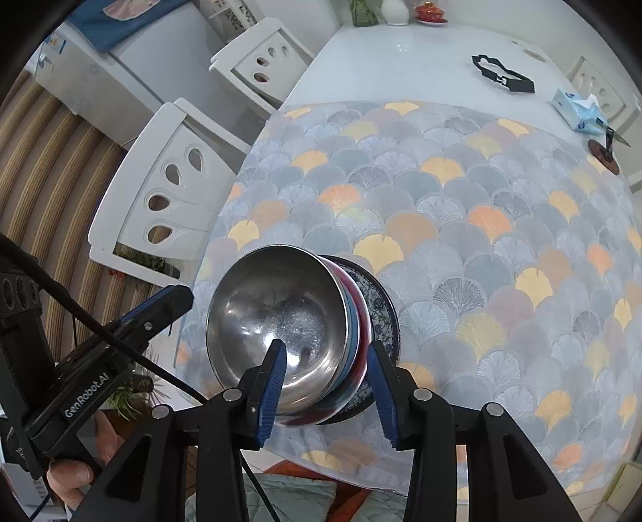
[INFO] the surface at (374,212) range from camera: 0.282 m
[INFO] the surface at (499,235) range from camera: 0.227 m
[INFO] the surface at (324,161) range from camera: 0.325 m
[INFO] the surface at (173,330) range from camera: 1.351 m
[INFO] the surface at (402,254) range from camera: 0.259 m
[INFO] the surface at (348,119) range from camera: 0.334 m
